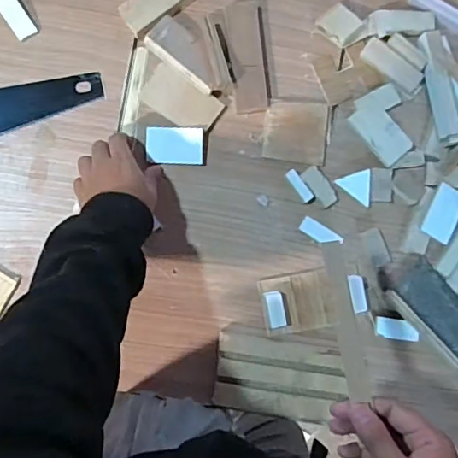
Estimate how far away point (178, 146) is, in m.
0.63
